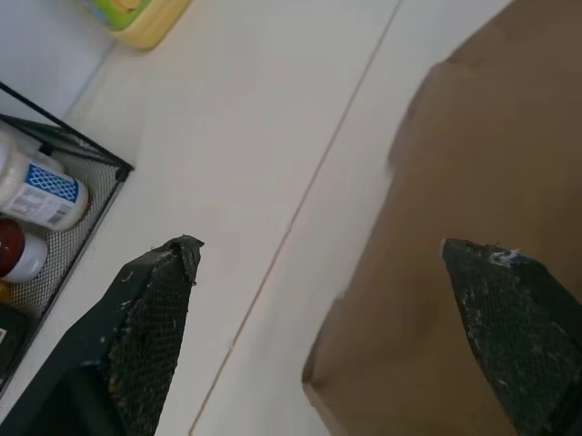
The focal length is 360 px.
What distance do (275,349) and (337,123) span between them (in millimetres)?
176

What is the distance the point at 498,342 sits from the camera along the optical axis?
0.075 meters

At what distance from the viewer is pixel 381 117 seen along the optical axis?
0.883 ft

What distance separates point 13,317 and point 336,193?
318mm

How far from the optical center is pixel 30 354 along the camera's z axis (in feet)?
1.117

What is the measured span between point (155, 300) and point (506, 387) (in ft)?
0.243

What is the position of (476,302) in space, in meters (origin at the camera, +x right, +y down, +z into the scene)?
(0.043, 0.020, 0.084)

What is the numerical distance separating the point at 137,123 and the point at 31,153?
0.367ft

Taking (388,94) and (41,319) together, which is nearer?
(388,94)

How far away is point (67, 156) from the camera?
0.430 metres

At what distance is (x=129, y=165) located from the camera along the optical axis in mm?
376

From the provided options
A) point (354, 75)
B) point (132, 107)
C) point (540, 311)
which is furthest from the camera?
point (132, 107)

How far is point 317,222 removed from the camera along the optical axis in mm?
259

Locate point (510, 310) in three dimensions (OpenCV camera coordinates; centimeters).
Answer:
(4.4, 1.8, 7.2)

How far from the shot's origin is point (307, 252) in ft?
0.830

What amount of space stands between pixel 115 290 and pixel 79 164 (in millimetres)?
415

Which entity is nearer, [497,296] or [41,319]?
[497,296]

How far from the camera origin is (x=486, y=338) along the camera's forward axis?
0.079 m

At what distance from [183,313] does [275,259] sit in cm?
17.4

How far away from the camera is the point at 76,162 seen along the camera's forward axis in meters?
0.420

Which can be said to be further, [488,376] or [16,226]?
[16,226]

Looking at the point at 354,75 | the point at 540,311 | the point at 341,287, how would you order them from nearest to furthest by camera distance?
the point at 540,311 → the point at 341,287 → the point at 354,75

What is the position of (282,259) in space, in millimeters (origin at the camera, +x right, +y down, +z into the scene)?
(-7, 29, 260)
